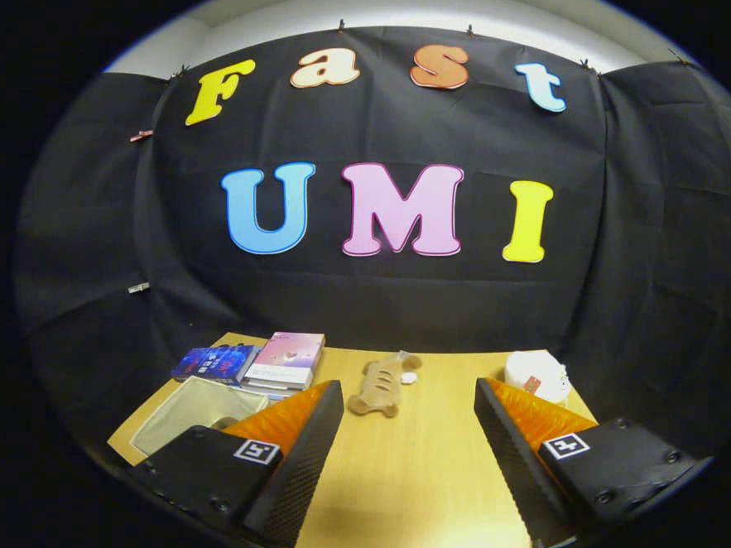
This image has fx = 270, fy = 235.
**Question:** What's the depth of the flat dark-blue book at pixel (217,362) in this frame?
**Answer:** 67.3 cm

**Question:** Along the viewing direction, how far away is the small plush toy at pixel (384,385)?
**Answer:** 56.9 cm

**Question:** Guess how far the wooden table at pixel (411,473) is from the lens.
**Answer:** 35.8 cm

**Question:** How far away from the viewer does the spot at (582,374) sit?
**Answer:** 77.1 cm

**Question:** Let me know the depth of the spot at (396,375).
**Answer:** 61.2 cm

